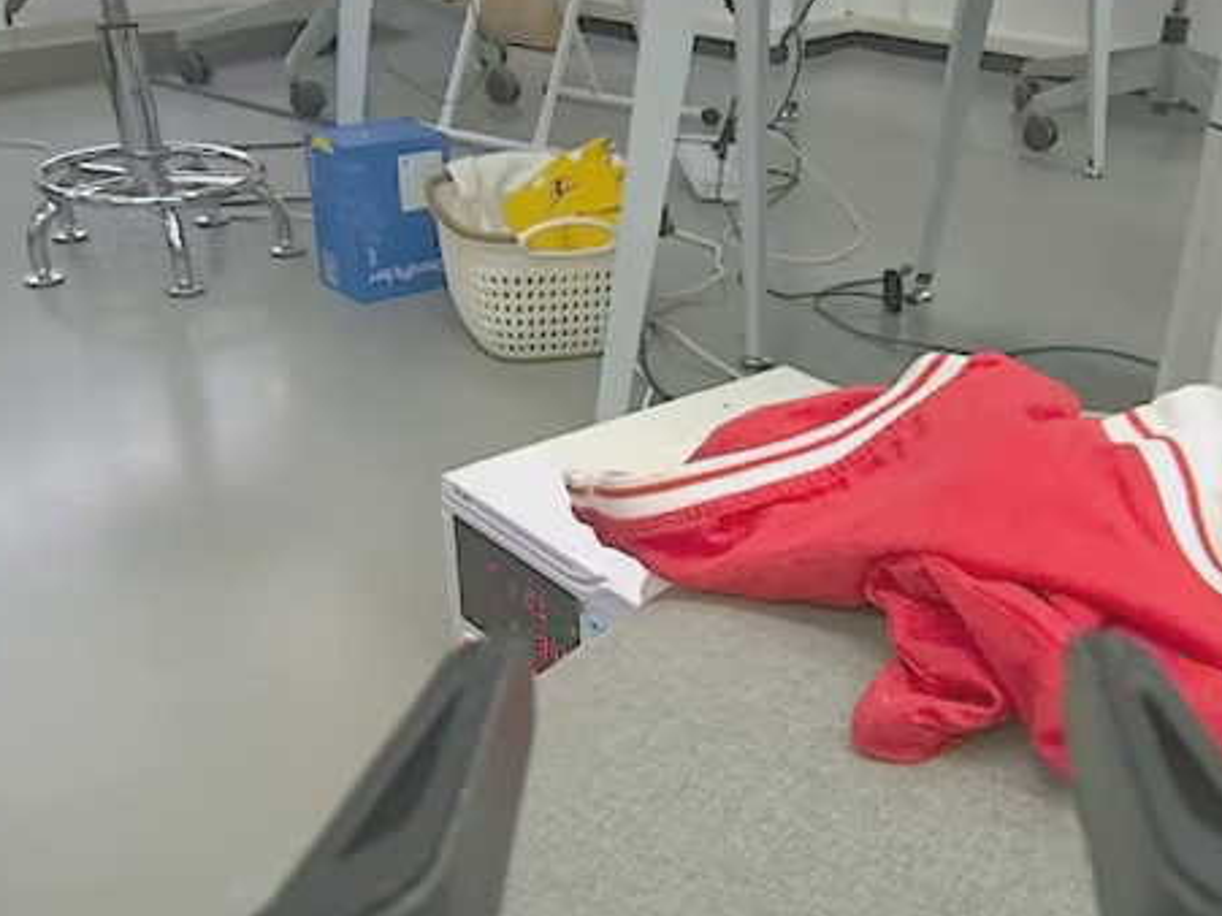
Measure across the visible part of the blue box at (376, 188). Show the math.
True size ≈ 21.6 cm
Edge pixels: (376, 120), (376, 299)
Size in the image = 299 - 120 = 179 px
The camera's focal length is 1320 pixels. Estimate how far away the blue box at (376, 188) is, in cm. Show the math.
Depth = focal length * true size / size in the image = 1320 * 21.6 / 179 = 159.3 cm
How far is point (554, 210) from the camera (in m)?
1.575
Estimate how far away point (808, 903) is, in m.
0.307
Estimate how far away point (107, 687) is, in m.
1.050
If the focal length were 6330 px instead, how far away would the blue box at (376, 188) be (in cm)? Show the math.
Depth = focal length * true size / size in the image = 6330 * 21.6 / 179 = 763.8 cm
